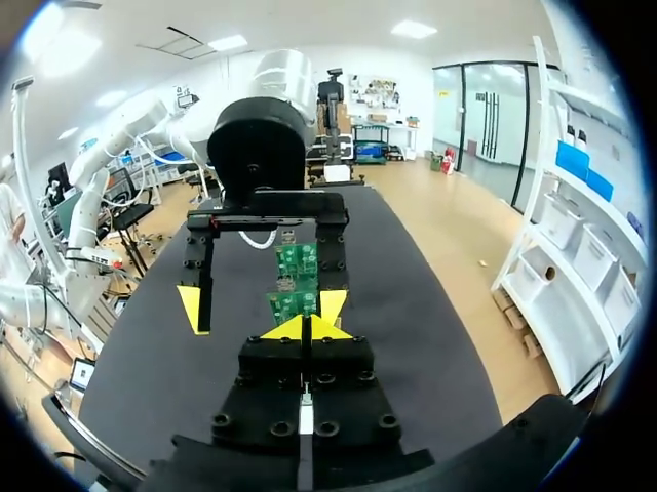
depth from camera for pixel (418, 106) About 3.325 metres from the camera.
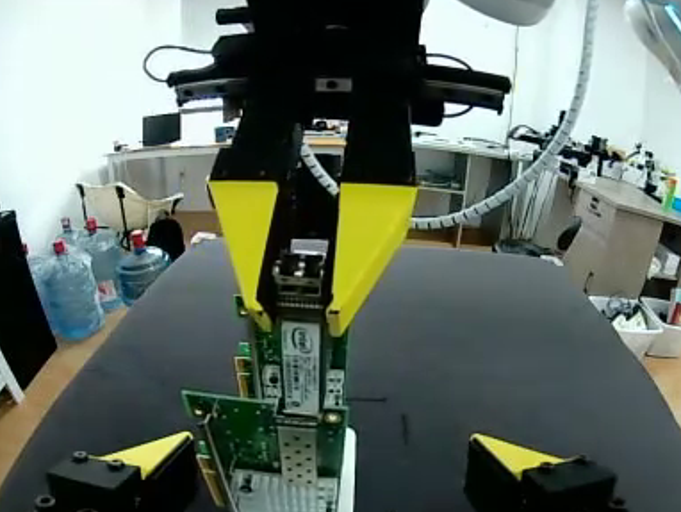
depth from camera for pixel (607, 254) About 1.568 metres from the camera.
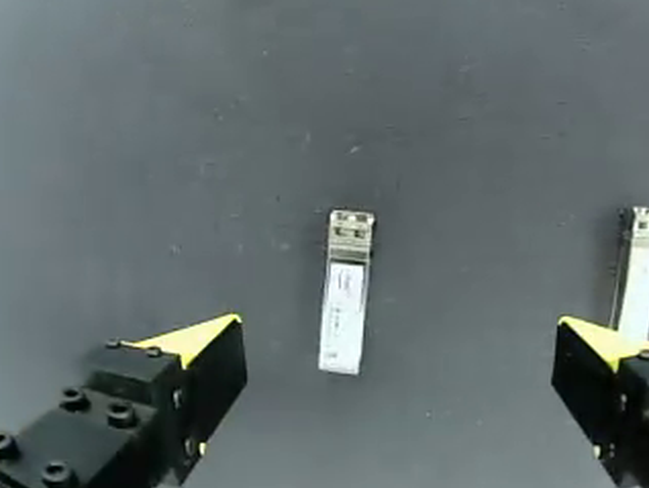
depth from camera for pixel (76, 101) About 0.168 metres from the camera.
